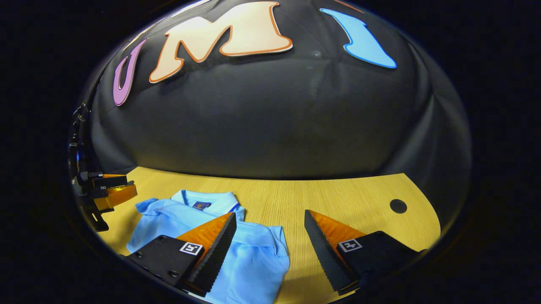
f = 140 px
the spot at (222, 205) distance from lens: 25.3 cm
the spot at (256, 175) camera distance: 34.1 cm
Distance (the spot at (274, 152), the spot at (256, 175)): 9.2 cm
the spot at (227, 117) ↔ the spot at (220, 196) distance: 19.9 cm
